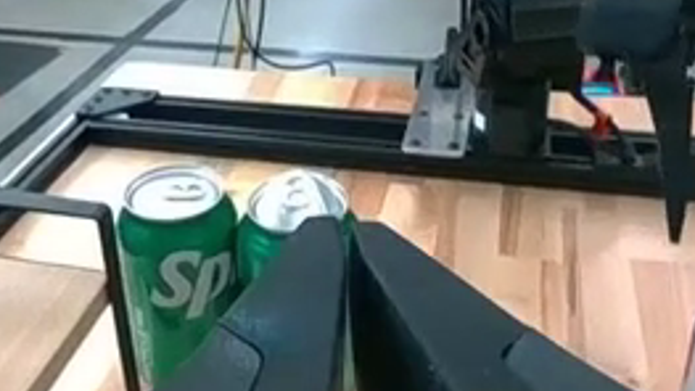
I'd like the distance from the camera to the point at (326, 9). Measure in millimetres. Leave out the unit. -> 3416
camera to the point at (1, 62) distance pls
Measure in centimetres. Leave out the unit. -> 295.0
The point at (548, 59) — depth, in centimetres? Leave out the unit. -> 64.3
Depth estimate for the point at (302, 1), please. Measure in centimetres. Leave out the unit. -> 347.9
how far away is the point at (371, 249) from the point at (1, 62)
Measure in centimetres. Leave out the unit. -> 315.4
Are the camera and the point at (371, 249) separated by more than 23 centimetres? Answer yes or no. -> No
